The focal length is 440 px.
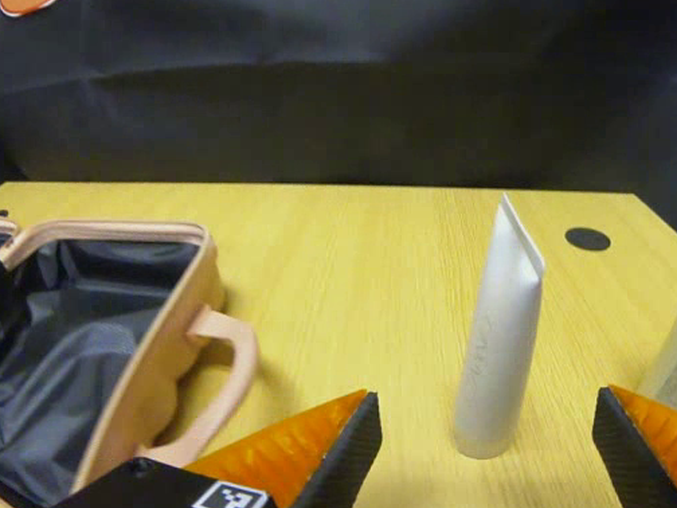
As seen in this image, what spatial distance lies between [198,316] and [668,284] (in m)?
0.42

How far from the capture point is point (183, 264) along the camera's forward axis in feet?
1.12

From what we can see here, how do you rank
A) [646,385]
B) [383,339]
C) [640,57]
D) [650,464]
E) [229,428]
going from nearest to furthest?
[650,464] → [646,385] → [229,428] → [383,339] → [640,57]

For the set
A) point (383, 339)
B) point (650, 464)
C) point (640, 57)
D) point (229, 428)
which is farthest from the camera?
point (640, 57)

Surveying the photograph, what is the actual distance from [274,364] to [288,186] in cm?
33.3

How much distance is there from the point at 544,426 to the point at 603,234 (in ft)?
0.99

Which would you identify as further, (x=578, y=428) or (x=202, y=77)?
(x=202, y=77)

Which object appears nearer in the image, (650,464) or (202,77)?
(650,464)

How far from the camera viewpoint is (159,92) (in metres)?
0.52

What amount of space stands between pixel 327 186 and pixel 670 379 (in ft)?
1.58

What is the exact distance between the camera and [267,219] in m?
0.50

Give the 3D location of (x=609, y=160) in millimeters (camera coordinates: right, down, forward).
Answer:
(369, -148, 489)

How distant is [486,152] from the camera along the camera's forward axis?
514 mm

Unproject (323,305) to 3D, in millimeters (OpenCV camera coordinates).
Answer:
(-15, 49, 363)

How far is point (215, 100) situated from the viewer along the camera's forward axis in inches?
20.44

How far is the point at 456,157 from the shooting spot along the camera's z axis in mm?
526

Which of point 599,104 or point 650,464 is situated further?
point 599,104

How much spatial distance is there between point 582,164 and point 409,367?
1.382ft

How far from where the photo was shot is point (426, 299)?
0.36 meters

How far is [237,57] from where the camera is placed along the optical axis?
1.581ft

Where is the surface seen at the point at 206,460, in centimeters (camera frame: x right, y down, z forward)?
(-4.1, 6.1, 9.9)

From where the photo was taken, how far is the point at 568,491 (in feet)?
0.58
